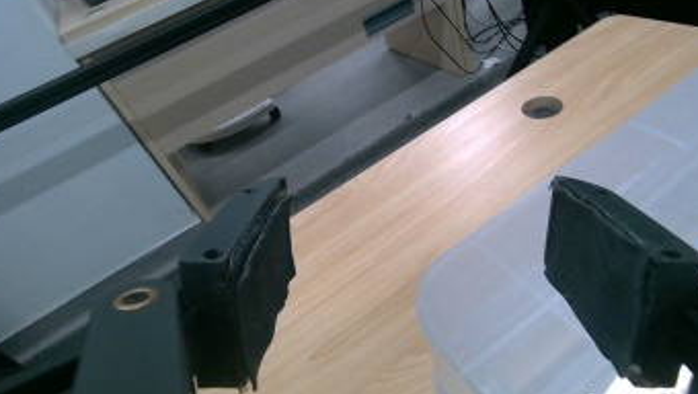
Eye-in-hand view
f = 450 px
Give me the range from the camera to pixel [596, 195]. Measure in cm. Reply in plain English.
Relative to the camera, pixel [596, 195] sits at a depth of 8.7cm.

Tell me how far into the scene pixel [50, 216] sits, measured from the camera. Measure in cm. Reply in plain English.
The camera sees pixel [50, 216] at a depth of 130.5cm.

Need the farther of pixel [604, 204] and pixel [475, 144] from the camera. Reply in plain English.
Depth comparison of pixel [604, 204] and pixel [475, 144]: the farther is pixel [475, 144].

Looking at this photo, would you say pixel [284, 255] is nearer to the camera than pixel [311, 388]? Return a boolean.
true

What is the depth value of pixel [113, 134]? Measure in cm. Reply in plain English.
The estimated depth of pixel [113, 134] from the camera is 128.5cm.

